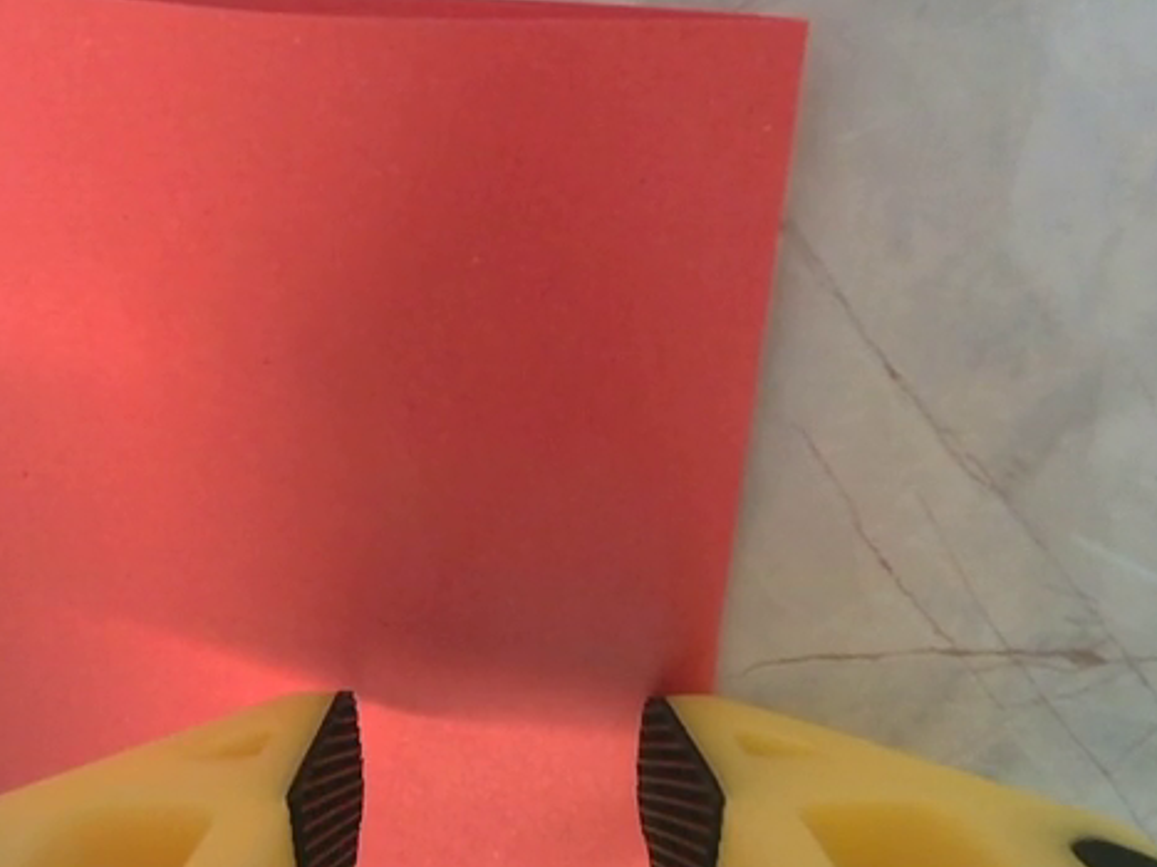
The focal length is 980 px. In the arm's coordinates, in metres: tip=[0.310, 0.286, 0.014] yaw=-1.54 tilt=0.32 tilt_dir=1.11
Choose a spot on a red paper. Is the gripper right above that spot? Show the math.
Red paper: at (305, 330)
Spot straight below the gripper: (510, 725)
Offset right in the picture ≈ -0.019 m
Offset up in the picture ≈ 0.040 m
Picture right, in the arm's axes = (cos(yaw), sin(yaw)) = (cos(-1.54), sin(-1.54)) = (0.031, -1.000)
Picture up, in the arm's axes = (-sin(yaw), cos(yaw)) = (1.000, 0.031)
Move = offset right × picture right + offset up × picture up = -0.019 × (0.031, -1.000) + 0.040 × (1.000, 0.031) = (0.039, 0.020) m
Target = tip + move = (0.310, 0.286) + (0.039, 0.020) = (0.349, 0.306) m
Length of the move = √(0.039² + 0.020²) = 0.044 m
Lined up (within 0.02 m)? 0.044 ≥ 0.02, so no
